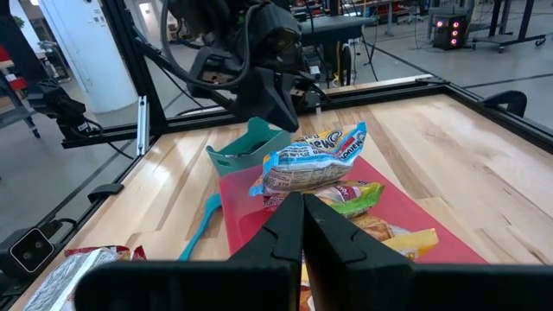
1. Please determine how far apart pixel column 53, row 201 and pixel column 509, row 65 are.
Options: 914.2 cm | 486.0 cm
486.0 cm
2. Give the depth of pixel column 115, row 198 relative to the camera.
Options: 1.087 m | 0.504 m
0.504 m
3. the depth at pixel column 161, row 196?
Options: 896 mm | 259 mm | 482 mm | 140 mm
482 mm
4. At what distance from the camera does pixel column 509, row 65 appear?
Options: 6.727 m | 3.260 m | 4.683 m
3.260 m
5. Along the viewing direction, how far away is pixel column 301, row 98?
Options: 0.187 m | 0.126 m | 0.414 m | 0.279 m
0.414 m
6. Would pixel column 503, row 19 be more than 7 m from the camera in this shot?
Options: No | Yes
No
